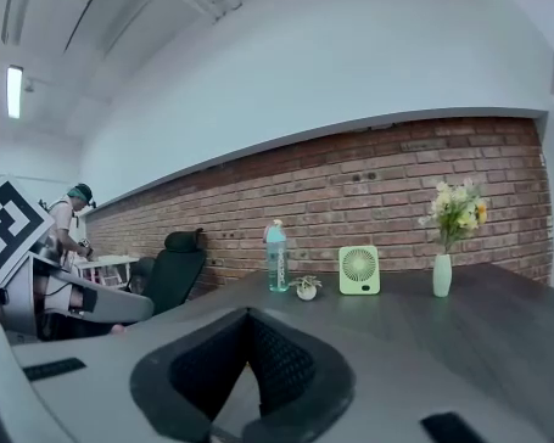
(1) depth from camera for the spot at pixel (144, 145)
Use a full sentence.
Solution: Looking through the camera, the spot at pixel (144, 145) is about 1299 millimeters away.
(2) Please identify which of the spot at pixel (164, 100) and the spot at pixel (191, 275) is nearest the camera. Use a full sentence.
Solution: Looking at the spot at pixel (164, 100) and the spot at pixel (191, 275), the camera sits closer to the spot at pixel (191, 275).
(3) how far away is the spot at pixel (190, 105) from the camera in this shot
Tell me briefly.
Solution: The depth of the spot at pixel (190, 105) is 1080 millimeters.
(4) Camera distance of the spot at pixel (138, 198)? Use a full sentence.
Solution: From the viewpoint of this photo, the spot at pixel (138, 198) is 1541 millimeters away.
